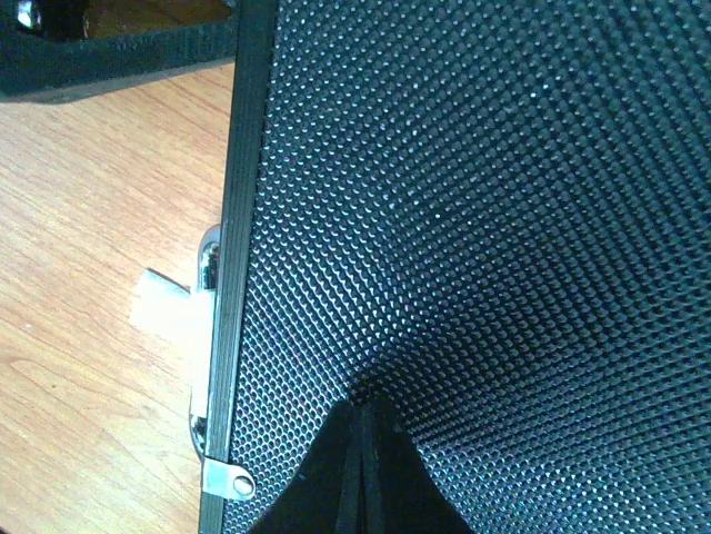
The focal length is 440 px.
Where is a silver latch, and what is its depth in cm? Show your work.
Pixel: (226, 481)
Edge pixels: (202, 474), (255, 488)
Span in pixels = √((255 - 202)² + (488 - 474)²) = 55 px
Real span ≈ 1.4 cm
Depth = focal length · real span / span in pixels = 440 · 1.4 / 55 = 11.2 cm
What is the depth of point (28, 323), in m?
0.198
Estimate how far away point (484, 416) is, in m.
0.088
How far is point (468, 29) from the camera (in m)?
0.074
